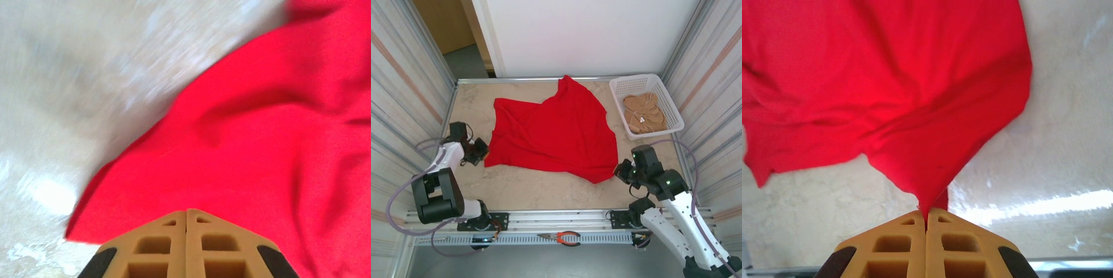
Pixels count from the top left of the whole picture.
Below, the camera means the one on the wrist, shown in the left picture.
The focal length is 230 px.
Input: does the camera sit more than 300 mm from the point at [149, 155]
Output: no
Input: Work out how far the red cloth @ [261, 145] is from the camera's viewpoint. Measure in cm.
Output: 16 cm
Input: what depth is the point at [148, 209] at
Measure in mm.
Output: 143 mm
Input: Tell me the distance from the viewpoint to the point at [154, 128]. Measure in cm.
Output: 13 cm
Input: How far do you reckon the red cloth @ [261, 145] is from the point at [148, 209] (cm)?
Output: 9 cm
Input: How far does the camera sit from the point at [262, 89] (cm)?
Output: 15 cm
